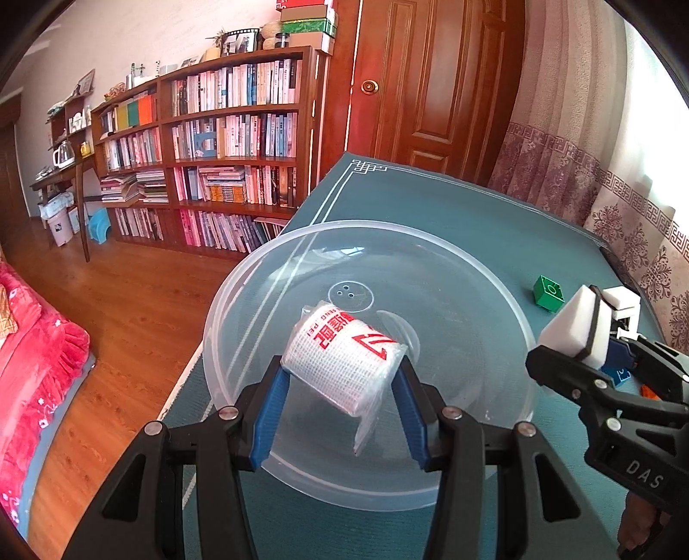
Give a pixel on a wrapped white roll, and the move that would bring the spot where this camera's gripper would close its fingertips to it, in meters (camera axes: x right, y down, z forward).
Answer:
(344, 362), offset (0.002, -0.010, -0.035)

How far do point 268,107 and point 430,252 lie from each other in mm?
1047

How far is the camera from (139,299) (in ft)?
3.67

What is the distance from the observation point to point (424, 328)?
0.20 metres

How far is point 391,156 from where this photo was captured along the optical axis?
1.07 metres

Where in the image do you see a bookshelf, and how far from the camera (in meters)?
(232, 142), 1.024 meters

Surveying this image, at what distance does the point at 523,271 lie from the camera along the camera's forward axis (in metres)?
0.28

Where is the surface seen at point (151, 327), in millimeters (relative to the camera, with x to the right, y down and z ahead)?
(-884, 153, 1011)

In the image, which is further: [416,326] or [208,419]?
[416,326]

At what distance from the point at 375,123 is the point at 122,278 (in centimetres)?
165.1

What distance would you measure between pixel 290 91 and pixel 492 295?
3.649 ft

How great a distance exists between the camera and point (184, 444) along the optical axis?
0.06 m

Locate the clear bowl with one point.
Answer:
(459, 352)

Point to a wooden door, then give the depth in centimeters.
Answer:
(430, 82), 80.6 centimeters

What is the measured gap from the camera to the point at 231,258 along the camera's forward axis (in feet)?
4.64

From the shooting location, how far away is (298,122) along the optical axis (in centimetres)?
88.6

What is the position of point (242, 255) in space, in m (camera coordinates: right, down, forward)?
(-0.549, -0.222, 1.416)

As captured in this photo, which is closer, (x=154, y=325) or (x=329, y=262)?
(x=329, y=262)

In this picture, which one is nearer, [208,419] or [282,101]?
[208,419]

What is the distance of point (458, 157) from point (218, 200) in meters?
1.22

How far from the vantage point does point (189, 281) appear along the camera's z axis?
4.113ft
